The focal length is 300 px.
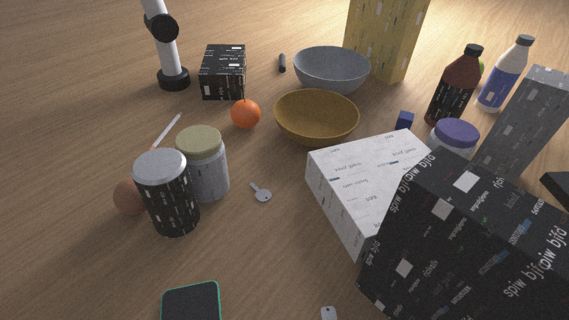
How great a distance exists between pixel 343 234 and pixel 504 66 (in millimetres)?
529

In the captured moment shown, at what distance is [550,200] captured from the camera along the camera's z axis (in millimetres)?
513

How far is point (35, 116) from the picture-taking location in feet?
2.066

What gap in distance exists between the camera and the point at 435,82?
797 millimetres

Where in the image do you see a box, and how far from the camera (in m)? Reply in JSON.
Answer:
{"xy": [526, 123], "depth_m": 0.458}

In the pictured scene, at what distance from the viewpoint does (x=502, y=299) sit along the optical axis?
0.231 metres

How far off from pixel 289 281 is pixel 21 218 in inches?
16.16

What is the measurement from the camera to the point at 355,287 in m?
0.391

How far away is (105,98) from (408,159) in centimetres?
65.4

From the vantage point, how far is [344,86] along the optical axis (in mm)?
654

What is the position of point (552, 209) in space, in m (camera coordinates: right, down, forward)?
(0.204, 0.038, 0.228)

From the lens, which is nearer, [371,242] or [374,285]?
[374,285]

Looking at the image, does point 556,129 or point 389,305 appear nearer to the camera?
point 389,305

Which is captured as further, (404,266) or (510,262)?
(404,266)

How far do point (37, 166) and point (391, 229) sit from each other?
58.7cm

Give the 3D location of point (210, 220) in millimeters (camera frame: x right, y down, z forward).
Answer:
(-113, 92, 458)

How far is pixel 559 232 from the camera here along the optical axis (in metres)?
0.214

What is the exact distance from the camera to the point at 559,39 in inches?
41.53

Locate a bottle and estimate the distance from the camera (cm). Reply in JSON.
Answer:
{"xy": [504, 75], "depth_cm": 64.2}
